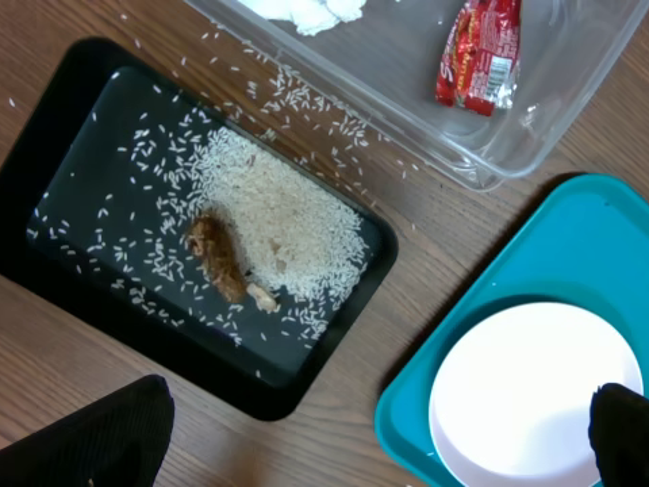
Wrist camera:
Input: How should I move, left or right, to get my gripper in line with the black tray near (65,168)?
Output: left
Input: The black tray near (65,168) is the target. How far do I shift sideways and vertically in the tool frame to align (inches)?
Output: left: 9.8 / down: 0.9
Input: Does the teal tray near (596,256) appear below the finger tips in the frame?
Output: no
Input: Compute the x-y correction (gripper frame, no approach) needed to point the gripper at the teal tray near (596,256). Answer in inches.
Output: right: 7.2 / down: 4.0
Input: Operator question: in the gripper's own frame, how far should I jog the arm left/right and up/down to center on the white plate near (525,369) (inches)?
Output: right: 4.9 / down: 7.8
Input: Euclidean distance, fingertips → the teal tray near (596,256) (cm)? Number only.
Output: 33.8
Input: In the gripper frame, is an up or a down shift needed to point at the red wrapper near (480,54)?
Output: up
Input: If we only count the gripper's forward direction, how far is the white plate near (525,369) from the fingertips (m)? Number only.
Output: 0.229
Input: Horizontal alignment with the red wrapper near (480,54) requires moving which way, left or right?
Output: right
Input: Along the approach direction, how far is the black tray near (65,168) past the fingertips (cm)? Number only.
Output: 26.0
